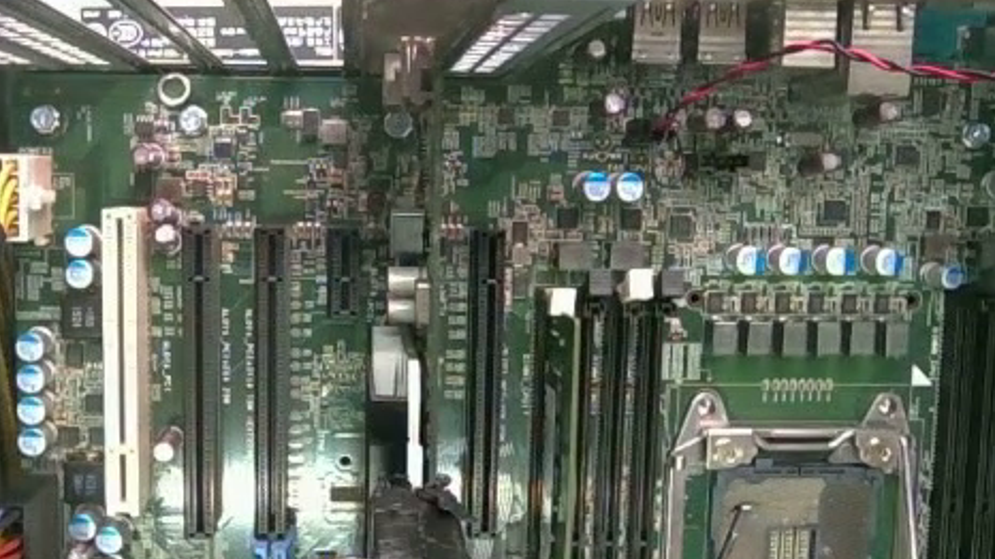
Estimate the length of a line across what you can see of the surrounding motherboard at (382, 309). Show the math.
Physical size ≈ 27.4 cm
Endpoints: (18, 281), (940, 353)
Size in pixels = √((940 - 18)² + (353 - 281)²) = 925 px
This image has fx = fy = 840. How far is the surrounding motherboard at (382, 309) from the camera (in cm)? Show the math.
Distance from the camera = focal length × physical size / size in pixels = 840 × 27.4 / 925 = 24.9 cm
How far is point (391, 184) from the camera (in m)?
0.242
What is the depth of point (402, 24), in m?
0.161
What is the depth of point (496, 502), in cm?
24.7
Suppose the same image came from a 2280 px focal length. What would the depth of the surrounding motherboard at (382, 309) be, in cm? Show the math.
Distance from the camera = focal length × physical size / size in pixels = 2280 × 27.4 / 925 = 67.5 cm
